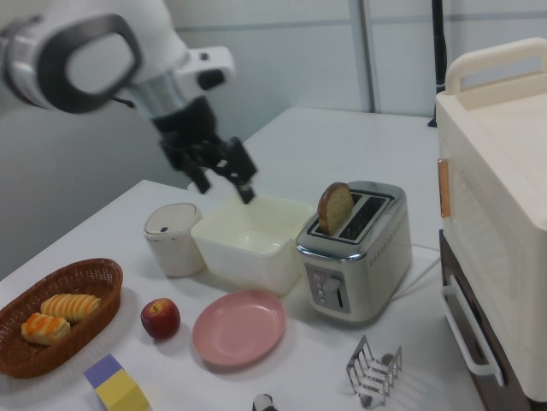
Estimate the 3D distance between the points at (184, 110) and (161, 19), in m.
0.110
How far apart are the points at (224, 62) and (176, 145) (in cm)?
12.2
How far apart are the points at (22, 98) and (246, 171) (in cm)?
27.5
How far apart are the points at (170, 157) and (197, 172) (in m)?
0.043
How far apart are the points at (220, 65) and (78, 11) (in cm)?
16.1
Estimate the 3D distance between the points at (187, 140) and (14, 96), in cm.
20.0
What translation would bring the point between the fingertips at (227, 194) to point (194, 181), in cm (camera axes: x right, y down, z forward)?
-4.9, -2.0, 0.5
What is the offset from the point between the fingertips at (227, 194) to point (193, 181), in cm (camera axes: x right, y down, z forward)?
-5.1, -2.0, 0.6
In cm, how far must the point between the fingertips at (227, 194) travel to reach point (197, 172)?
5.6
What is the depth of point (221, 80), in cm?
61.2
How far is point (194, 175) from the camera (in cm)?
75.5
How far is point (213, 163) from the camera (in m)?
0.680
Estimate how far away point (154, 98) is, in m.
0.601
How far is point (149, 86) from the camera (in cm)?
59.0
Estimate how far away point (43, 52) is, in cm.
49.6
